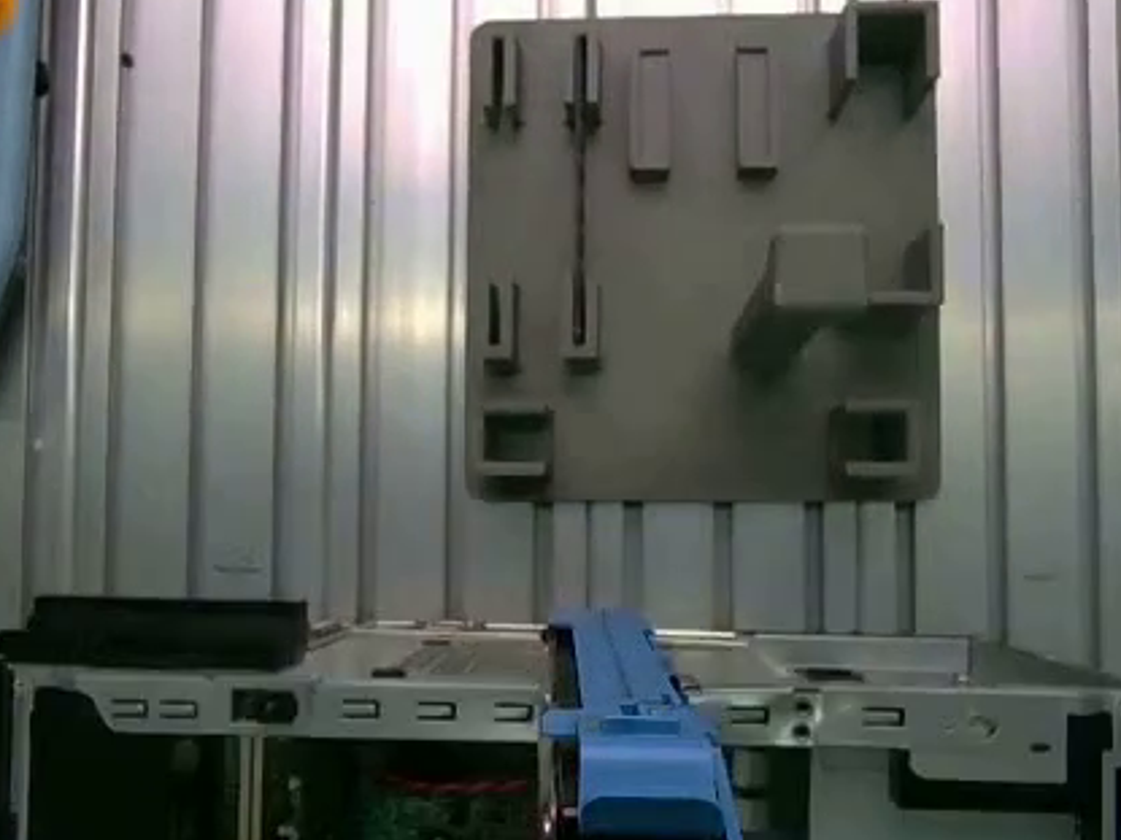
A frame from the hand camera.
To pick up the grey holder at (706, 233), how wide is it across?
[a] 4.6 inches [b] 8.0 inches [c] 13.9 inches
[b] 8.0 inches
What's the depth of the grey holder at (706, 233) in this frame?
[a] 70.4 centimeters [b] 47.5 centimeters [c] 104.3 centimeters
[b] 47.5 centimeters
